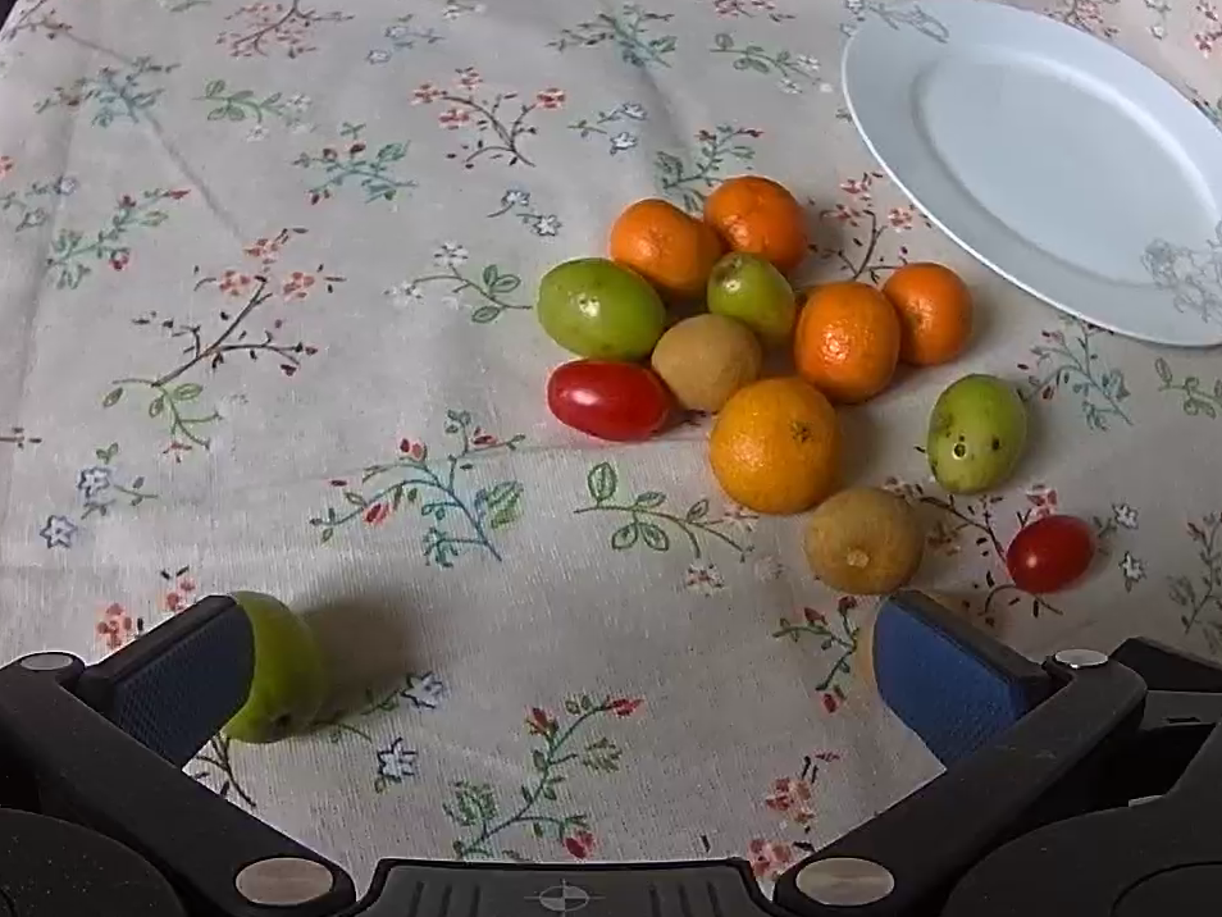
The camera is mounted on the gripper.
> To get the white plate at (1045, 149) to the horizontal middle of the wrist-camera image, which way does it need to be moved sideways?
left
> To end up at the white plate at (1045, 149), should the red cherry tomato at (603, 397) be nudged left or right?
right
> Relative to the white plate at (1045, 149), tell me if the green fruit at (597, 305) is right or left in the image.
left
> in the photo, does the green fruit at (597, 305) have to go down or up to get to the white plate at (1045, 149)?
up
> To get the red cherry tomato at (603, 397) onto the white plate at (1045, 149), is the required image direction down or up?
up
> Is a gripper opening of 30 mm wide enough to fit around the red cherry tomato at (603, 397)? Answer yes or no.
Yes
